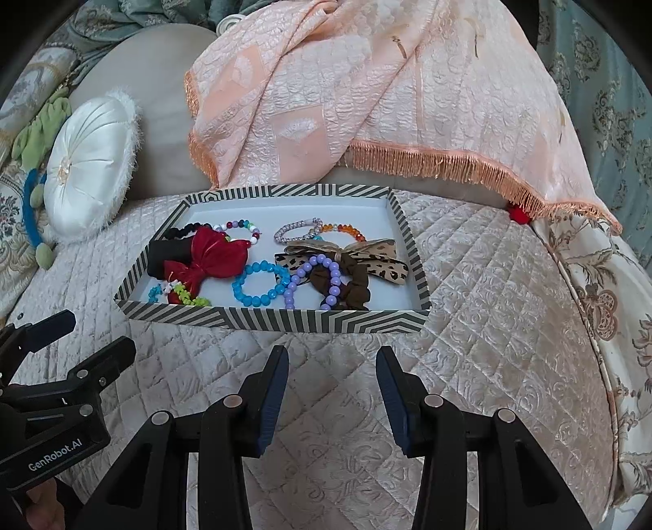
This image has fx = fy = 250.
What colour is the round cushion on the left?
The round cushion is white.

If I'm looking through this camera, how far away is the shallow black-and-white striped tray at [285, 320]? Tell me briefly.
The shallow black-and-white striped tray at [285, 320] has a depth from the camera of 20.7 cm.

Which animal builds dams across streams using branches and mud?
The beaver

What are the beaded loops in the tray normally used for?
Wearing on the wrist

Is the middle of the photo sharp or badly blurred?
Fairly sharp

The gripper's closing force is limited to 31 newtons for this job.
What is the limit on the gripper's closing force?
The closing force is limited to 31 newtons.

